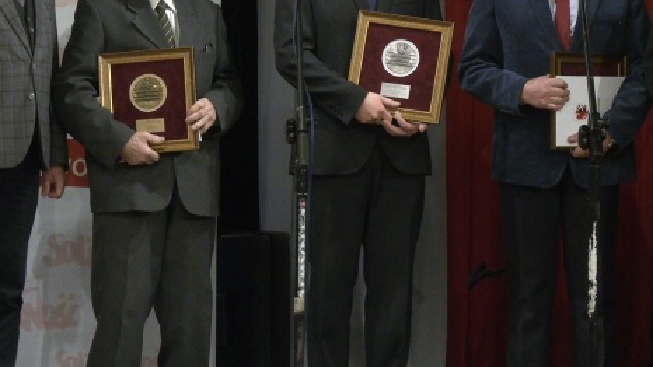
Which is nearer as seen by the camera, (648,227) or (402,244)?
(402,244)

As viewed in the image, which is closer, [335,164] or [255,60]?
[335,164]

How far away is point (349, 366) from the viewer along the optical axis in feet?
19.7

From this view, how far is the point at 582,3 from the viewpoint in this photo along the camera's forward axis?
3.66 m

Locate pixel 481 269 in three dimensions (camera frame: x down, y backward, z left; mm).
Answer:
(324, -5413, -581)

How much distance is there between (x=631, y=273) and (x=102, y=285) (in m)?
2.23

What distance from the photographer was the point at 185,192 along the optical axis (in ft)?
16.2

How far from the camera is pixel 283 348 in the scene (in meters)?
5.64

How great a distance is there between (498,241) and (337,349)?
1.31m

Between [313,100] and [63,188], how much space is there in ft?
3.10

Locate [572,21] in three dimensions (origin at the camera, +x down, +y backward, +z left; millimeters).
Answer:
(-546, -4816, -830)

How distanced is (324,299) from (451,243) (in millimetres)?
1242

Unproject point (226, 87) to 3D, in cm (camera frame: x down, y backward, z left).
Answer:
(-34, -507, 35)

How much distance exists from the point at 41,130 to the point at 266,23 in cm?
142

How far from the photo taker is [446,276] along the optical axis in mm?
6004

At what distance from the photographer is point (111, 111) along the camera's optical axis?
4896mm

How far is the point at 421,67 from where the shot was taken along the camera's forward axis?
15.8ft

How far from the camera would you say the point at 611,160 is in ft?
15.5

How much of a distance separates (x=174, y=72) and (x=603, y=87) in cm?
144

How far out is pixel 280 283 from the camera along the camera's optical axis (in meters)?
5.65

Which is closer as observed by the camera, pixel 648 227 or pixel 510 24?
pixel 510 24
